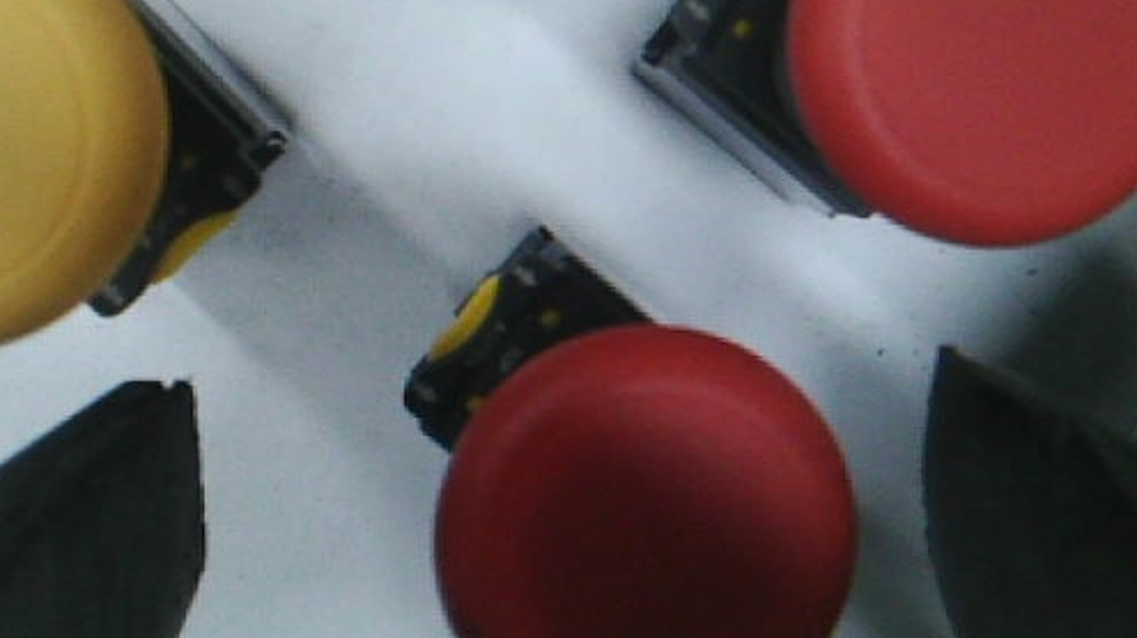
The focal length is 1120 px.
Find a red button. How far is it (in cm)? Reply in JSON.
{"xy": [644, 545], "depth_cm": 9.9}
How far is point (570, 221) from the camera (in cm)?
17.3
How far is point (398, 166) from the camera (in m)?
0.170
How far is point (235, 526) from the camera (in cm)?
17.1
